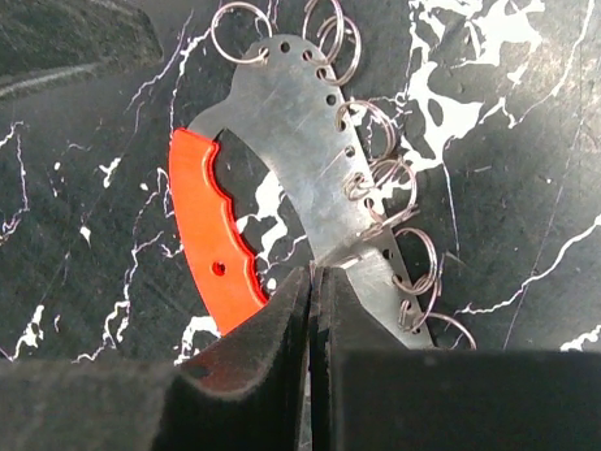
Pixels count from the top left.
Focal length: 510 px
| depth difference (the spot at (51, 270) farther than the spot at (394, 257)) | 7.4 centimeters |
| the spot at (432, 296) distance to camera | 17.2 centimeters |
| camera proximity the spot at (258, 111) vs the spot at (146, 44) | the spot at (146, 44) |
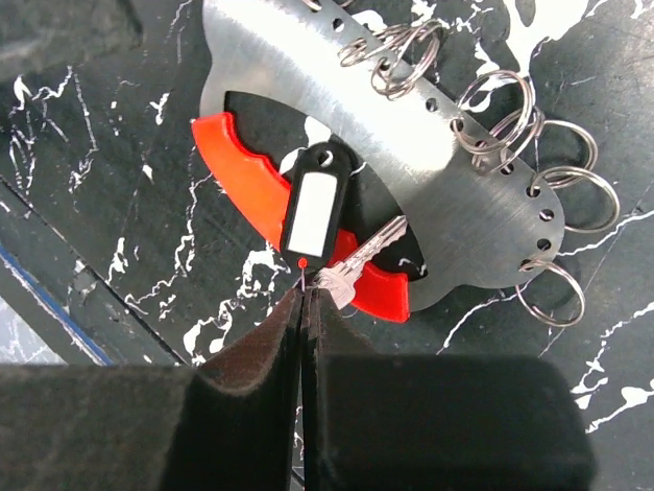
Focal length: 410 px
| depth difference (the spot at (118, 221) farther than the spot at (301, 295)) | 9.4 centimeters |
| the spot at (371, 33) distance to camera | 12.9 centimeters |
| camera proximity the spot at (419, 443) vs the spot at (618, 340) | the spot at (419, 443) |
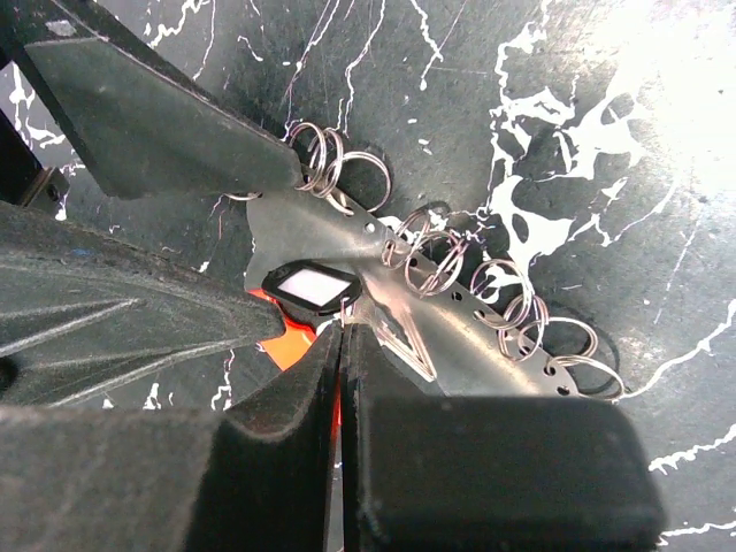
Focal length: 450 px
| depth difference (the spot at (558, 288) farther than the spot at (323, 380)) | 5.1 centimeters |
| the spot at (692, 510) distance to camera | 3.0 centimeters |
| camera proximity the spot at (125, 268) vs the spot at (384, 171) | the spot at (125, 268) |
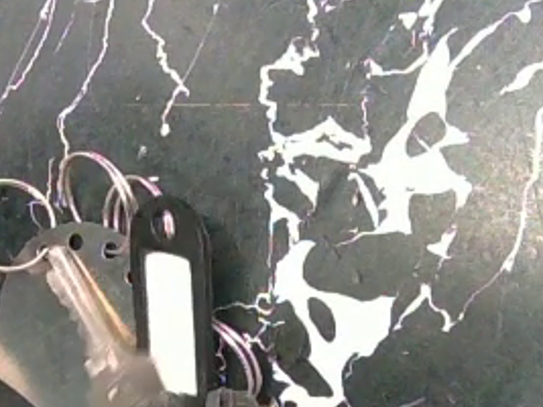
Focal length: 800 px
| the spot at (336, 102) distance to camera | 17.2 centimeters |
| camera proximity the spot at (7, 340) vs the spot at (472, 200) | the spot at (472, 200) |
